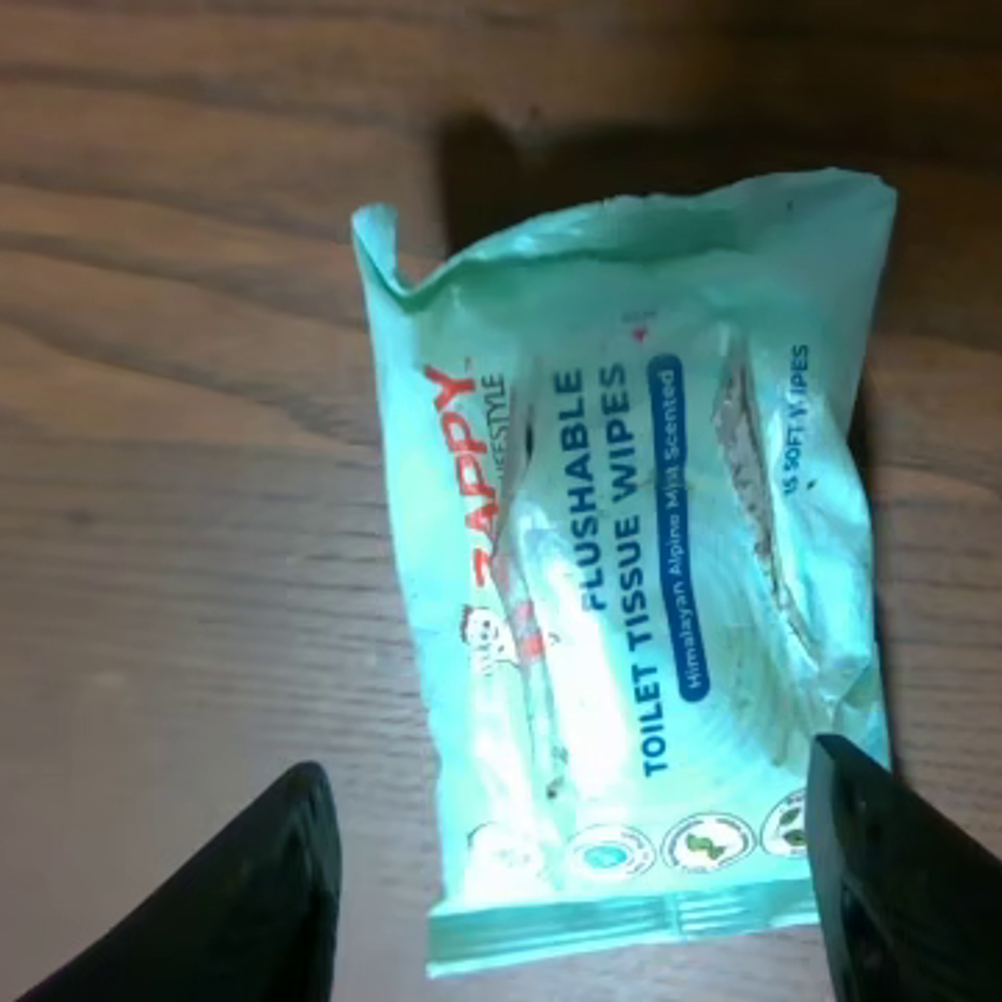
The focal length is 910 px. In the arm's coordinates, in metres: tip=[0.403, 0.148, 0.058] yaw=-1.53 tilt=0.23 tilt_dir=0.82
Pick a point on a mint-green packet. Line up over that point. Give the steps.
Mint-green packet: at (619, 360)
Where the gripper would land: (582, 693)
Gap right in the image ≈ 0.003 m
Gap up in the image ≈ 0.045 m
Image right, in the arm's axes = (cos(yaw), sin(yaw)) = (cos(-1.53), sin(-1.53)) = (0.041, -0.999)
Image up, in the arm's axes = (-sin(yaw), cos(yaw)) = (0.999, 0.041)
Move = gap right × image right + gap up × image up = 0.003 × (0.041, -0.999) + 0.045 × (0.999, 0.041) = (0.045, -0.001) m
New position = tip + move = (0.403, 0.148) + (0.045, -0.001) = (0.448, 0.147) m
Length of the move = √(0.045² + (-0.001)²) = 0.045 m
Lined up to begin with (within 0.02 m)? 0.045 ≥ 0.02, so no
